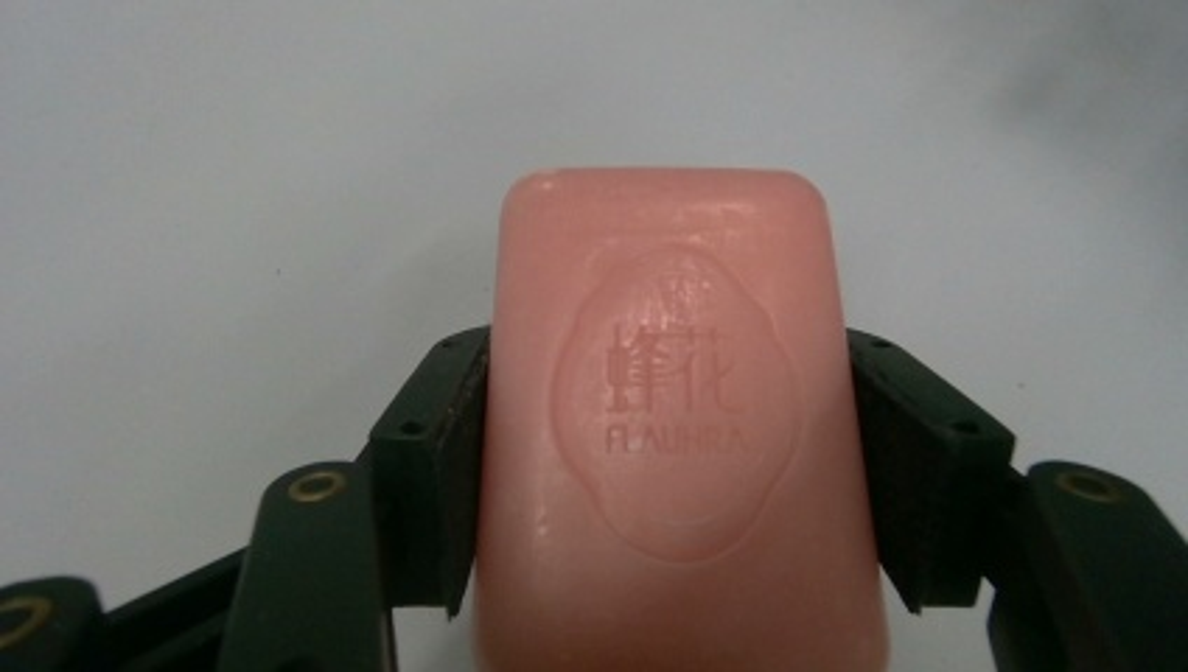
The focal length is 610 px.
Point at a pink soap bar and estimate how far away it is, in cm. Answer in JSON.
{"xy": [679, 541], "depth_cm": 6.9}
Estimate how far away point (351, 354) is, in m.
0.14
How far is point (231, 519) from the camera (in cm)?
12.3
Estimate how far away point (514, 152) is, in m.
0.16
